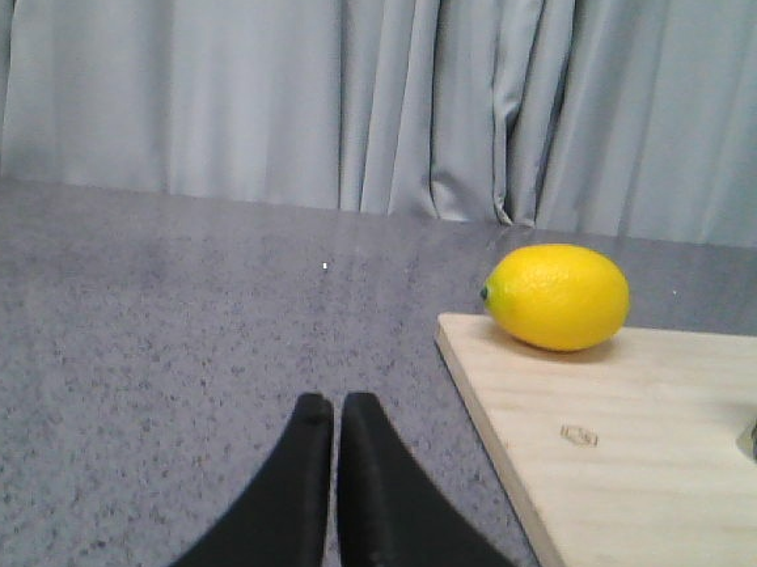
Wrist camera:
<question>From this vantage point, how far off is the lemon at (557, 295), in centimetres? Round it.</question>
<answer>36</answer>
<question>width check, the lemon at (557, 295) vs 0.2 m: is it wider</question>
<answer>No.</answer>
